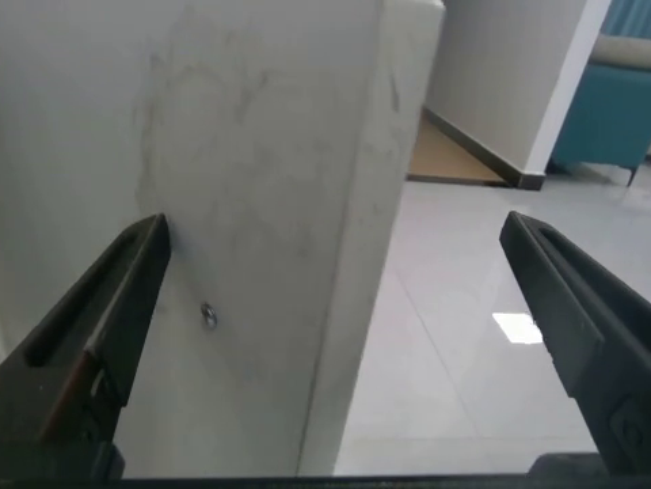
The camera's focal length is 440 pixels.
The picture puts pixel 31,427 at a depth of 0.064 m.
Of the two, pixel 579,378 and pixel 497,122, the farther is pixel 497,122.
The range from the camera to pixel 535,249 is 0.111 m.
